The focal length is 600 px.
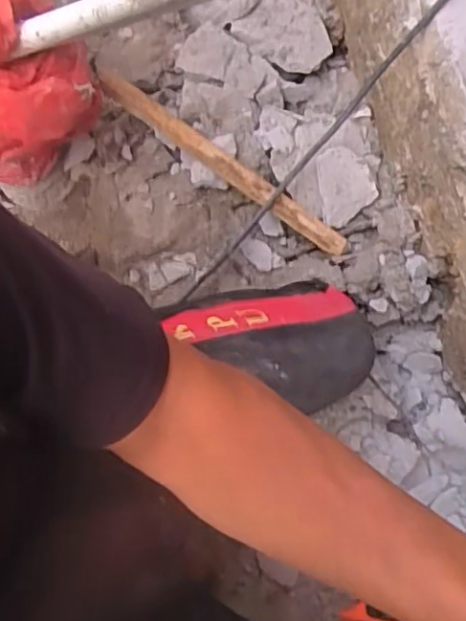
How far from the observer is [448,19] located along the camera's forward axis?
2.081 feet

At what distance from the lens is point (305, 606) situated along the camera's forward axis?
2.507 ft

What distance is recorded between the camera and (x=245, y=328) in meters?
0.637

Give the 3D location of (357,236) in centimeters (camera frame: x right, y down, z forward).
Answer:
(17.5, -10.4, 83.4)

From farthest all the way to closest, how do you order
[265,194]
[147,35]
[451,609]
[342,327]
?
[147,35] > [265,194] > [342,327] > [451,609]

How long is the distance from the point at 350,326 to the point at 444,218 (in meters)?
0.171

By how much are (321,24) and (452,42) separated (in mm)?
291

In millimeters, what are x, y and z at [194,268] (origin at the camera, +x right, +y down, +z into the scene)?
(-54, -60, 834)

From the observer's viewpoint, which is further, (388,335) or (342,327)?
(388,335)

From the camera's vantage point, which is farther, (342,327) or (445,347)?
(445,347)

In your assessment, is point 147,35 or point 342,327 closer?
point 342,327

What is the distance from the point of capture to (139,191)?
0.832m

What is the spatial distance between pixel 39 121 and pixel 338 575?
1.717 feet

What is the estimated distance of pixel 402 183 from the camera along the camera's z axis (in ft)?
2.664

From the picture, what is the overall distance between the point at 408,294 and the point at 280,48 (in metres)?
0.394

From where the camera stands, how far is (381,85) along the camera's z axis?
0.800 metres

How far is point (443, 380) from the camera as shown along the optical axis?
0.819m

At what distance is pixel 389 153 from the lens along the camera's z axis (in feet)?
2.668

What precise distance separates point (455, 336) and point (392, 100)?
32.4 centimetres

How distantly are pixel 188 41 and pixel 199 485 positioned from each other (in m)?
0.699

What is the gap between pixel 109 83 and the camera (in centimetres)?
74.5

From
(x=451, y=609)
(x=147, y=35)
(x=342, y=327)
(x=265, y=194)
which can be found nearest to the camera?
(x=451, y=609)

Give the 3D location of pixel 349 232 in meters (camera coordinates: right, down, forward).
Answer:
(0.165, -0.111, 0.835)
